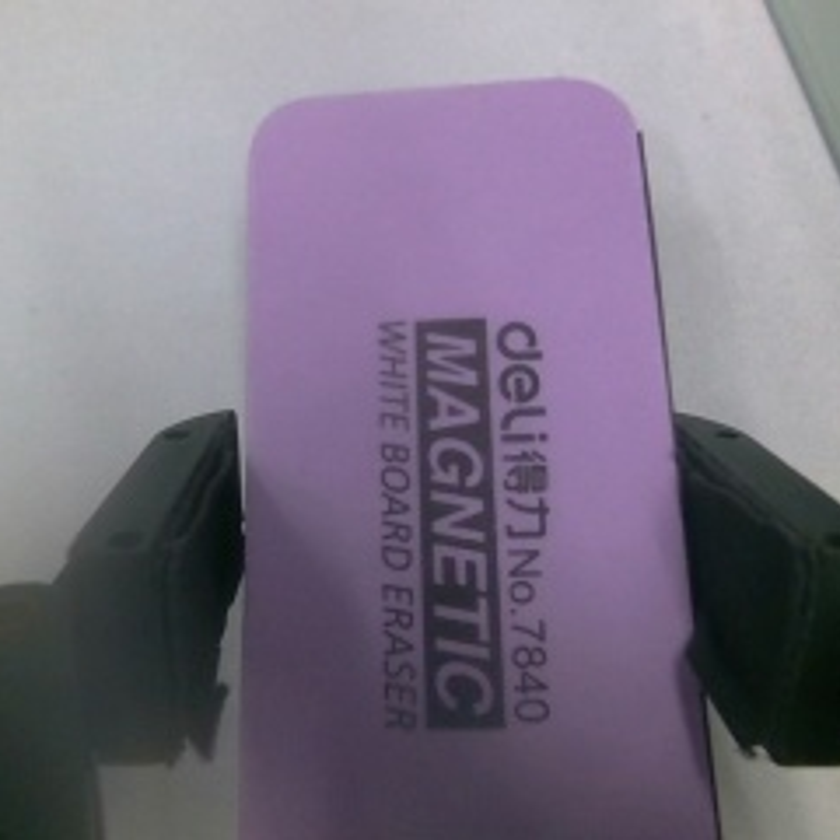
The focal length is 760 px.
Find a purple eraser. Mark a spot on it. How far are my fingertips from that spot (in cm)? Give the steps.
Where the fingertips would meet: pixel (432, 478), depth ≈ 11.2 cm
Purple eraser: pixel (474, 708), depth ≈ 7.9 cm
Ahead = object depth − fingertip depth = 7.9 − 11.2 = -3.3 cm
Right of the fingertips ≈ 0.2 cm
Down from the fingertips ≈ 2.2 cm
Distance = √(ahead² + right² + down²) = √((-3.3)² + 0.2² + 2.2²) = 4.0 cm
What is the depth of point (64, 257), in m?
0.13
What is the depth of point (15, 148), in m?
0.14
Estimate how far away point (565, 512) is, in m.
0.08
